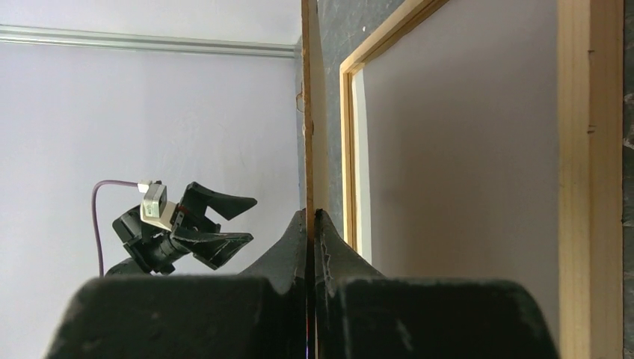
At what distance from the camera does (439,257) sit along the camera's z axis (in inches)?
11.26

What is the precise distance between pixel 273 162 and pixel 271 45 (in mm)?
327

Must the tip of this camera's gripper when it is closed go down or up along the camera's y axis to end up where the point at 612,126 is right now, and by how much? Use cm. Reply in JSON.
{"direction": "up", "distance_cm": 4.2}

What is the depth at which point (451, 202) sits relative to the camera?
26.7 cm

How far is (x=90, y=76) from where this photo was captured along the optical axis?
2.670 feet

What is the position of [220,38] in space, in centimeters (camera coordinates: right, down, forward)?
(-25.6, -38.2, 86.5)

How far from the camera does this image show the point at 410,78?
320 millimetres

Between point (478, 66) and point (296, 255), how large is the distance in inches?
8.45

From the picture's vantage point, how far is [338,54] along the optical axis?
0.53 m

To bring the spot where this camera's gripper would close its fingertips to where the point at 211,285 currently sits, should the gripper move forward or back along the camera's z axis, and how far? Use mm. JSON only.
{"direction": "back", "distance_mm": 116}

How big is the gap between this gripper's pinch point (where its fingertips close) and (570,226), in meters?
0.13

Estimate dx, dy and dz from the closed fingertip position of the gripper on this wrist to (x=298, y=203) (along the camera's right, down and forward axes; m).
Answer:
(-0.048, 0.050, 0.813)

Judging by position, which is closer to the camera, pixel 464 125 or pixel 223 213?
pixel 464 125

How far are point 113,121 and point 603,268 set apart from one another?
966 millimetres

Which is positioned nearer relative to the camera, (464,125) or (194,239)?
(464,125)

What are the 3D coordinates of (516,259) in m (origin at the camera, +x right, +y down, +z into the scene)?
(0.130, 0.051, 0.206)

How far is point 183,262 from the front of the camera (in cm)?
86.6

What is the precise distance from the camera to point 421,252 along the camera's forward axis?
1.030 feet

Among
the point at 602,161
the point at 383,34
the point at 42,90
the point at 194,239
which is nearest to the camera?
the point at 602,161

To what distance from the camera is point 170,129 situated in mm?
866

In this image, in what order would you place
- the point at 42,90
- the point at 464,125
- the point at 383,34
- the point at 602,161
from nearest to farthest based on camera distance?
1. the point at 602,161
2. the point at 464,125
3. the point at 383,34
4. the point at 42,90

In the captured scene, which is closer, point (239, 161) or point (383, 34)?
point (383, 34)

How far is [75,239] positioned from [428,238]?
0.89 m

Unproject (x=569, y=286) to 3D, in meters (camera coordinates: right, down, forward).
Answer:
(0.126, 0.052, 0.158)

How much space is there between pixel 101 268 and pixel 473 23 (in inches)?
37.13

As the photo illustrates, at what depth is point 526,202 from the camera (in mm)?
198

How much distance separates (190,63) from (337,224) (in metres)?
0.63
